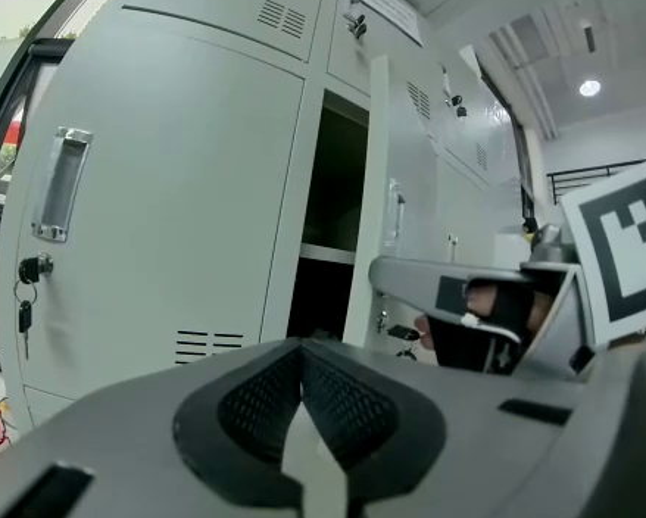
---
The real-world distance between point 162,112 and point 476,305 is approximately 30 cm.
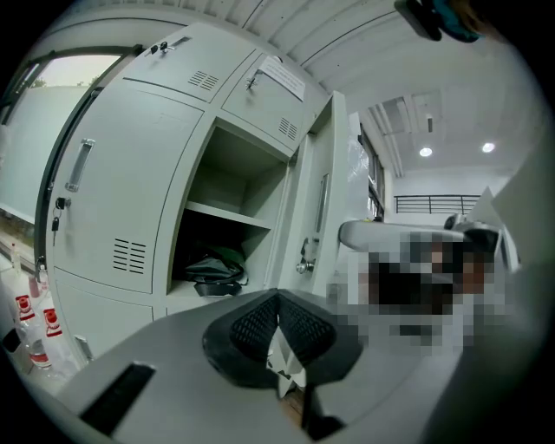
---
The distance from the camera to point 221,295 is 26 cm.
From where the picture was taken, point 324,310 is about 7 cm away.
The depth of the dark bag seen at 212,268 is 34 cm.
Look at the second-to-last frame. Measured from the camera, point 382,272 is 15 cm away.
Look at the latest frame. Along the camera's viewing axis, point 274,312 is 10 cm out.
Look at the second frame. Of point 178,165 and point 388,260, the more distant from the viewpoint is point 178,165.
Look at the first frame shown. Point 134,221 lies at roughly 16 cm from the camera.
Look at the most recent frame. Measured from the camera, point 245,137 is 31 cm away.
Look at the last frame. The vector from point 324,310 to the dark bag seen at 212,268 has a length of 35 cm.
